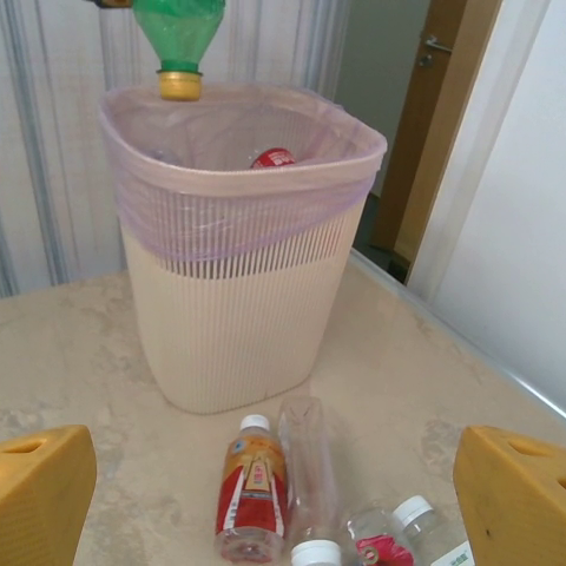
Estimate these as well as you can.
Which of the green-labelled bottle at pixel <178, 28> or the white cap at pixel <414, 506> survives longer if the picture is cropped downward from its top?
(a) the green-labelled bottle (b) the white cap
(b) the white cap
If you widened the canvas to add room next to the white cap at pixel <414, 506> on the side away from the green-labelled bottle at pixel <178, 28>, which edge would you extend, left or right?
(a) left (b) right
(b) right
If something is placed just right of the white cap at pixel <414, 506> in the picture, is it on the side of the white cap at pixel <414, 506> that faces the green-labelled bottle at pixel <178, 28>?
(a) no (b) yes
(a) no
